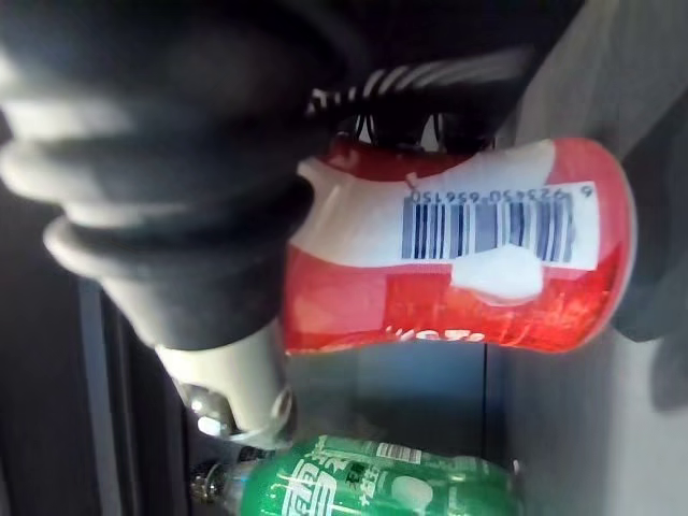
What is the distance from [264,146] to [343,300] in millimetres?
40

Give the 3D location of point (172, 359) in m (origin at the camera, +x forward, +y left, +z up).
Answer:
(0.069, 0.034, -0.019)

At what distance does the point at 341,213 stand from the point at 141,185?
0.042 meters

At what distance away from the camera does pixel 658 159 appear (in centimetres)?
7.3

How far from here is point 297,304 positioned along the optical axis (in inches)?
3.02

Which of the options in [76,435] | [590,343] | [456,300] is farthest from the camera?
[76,435]

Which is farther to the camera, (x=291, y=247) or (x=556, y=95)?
(x=556, y=95)

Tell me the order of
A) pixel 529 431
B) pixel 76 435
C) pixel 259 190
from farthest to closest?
1. pixel 76 435
2. pixel 529 431
3. pixel 259 190

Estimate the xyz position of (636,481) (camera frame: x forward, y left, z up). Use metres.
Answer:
(0.078, -0.075, -0.052)

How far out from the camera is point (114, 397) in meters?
0.336

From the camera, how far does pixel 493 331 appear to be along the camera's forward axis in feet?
0.254

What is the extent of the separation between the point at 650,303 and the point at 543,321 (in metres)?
0.026

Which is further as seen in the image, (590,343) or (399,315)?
(590,343)

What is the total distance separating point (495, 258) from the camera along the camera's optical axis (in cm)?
7.2

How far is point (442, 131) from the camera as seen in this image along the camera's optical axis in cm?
9.3

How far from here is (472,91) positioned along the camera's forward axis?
0.070 meters

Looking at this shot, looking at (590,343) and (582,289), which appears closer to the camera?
(582,289)

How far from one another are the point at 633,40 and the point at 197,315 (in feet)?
0.411

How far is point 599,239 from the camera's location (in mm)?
68

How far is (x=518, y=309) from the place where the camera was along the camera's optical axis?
74 mm

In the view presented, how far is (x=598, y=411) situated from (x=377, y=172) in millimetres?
97

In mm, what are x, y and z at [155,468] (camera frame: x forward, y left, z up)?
(372, 205, -227)

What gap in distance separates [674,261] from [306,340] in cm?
8.2
